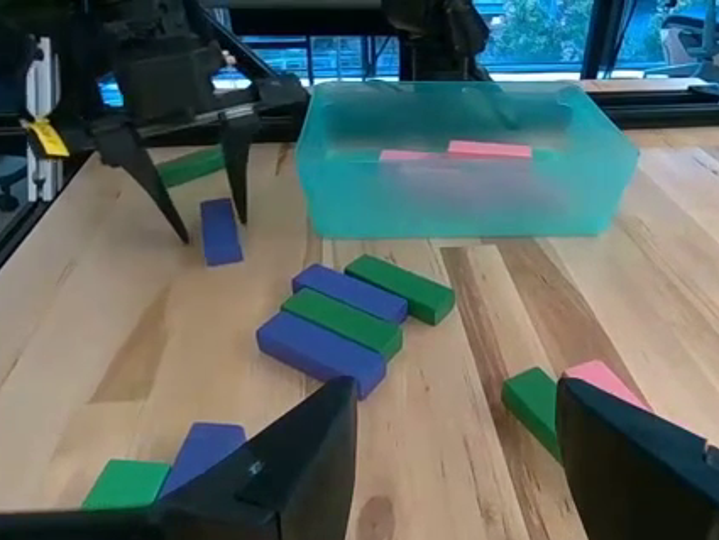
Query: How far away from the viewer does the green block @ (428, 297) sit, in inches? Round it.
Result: 14 inches.
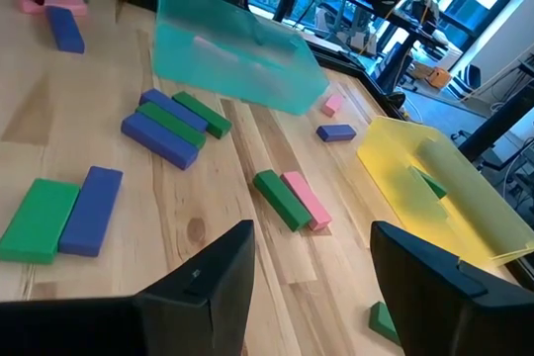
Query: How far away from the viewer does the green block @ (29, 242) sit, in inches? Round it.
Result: 8 inches.
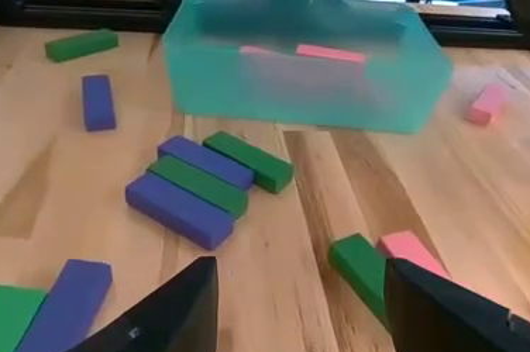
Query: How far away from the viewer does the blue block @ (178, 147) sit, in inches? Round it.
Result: 14 inches.
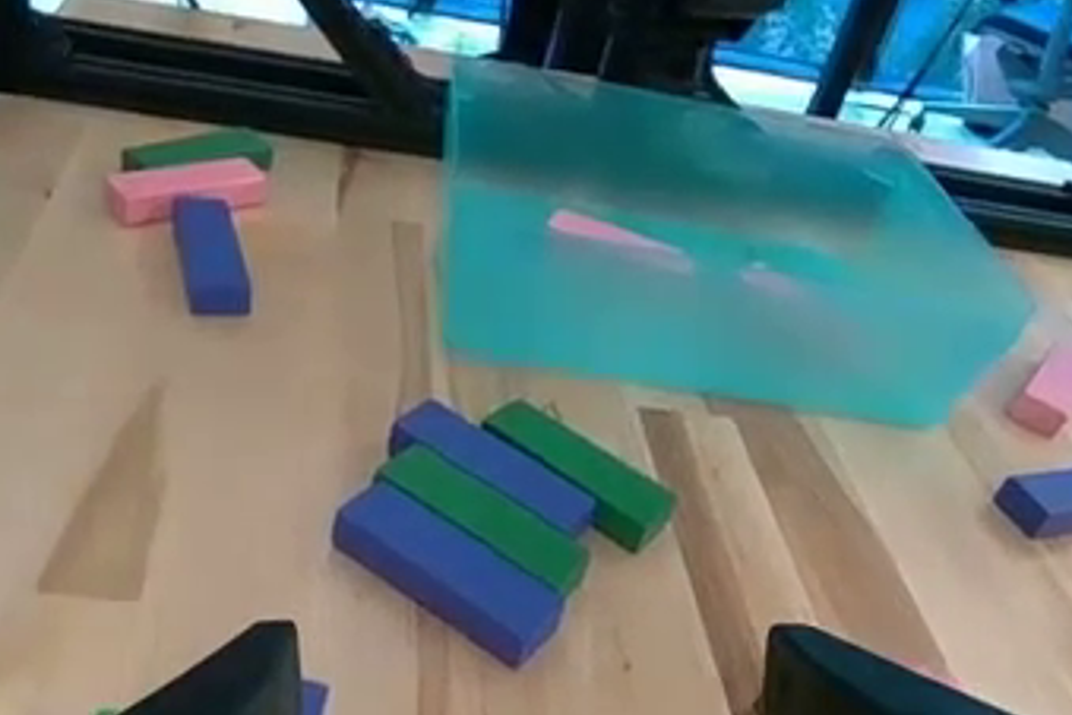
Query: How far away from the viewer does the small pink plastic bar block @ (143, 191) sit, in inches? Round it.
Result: 19 inches.
